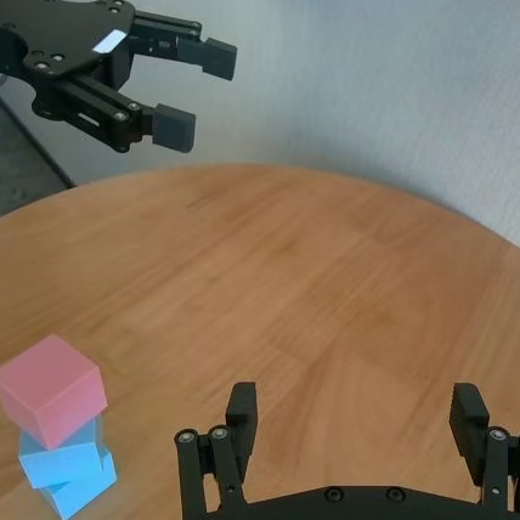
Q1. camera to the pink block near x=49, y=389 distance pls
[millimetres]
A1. Roughly 192 millimetres from the viewpoint.

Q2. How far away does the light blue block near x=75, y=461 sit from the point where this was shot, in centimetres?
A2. It's 21.3 centimetres away.

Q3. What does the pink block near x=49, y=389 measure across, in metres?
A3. Probably around 0.038 metres.

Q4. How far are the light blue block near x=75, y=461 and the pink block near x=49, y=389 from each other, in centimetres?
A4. approx 4.3 centimetres

